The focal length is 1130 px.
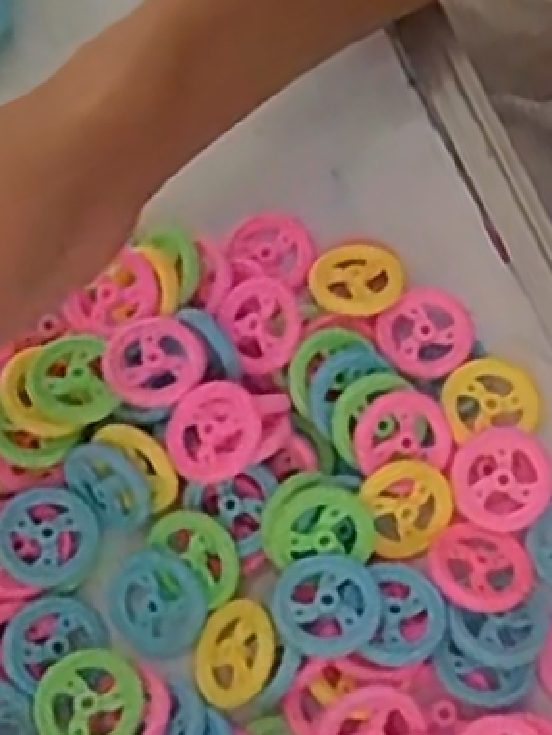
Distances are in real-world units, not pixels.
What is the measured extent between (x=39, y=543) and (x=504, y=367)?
148mm

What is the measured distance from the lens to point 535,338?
0.364 meters

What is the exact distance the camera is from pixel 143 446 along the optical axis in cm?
32.9

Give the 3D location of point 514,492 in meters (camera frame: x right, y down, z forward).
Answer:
(0.070, 0.037, 0.326)

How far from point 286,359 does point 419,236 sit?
83 millimetres

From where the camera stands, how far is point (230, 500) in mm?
328

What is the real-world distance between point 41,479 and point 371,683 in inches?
4.56

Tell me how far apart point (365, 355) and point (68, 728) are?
0.133m

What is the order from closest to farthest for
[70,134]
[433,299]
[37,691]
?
[70,134] → [37,691] → [433,299]

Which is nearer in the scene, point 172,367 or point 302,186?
point 172,367

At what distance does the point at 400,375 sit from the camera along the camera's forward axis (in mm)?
336

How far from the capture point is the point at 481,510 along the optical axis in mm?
328

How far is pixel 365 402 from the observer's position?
330mm

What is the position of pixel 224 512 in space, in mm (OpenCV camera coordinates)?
(-15, 42, 328)

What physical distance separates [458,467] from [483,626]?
0.150 feet

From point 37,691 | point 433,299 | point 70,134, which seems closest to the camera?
point 70,134

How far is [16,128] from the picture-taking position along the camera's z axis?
27.0 centimetres

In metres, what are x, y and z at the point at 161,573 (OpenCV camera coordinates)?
(-0.033, 0.059, 0.326)

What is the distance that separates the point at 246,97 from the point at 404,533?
135 millimetres

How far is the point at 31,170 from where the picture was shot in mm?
262

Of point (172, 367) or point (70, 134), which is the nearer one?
point (70, 134)

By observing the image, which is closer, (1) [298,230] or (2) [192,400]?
(2) [192,400]

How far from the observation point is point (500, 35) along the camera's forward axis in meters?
0.509
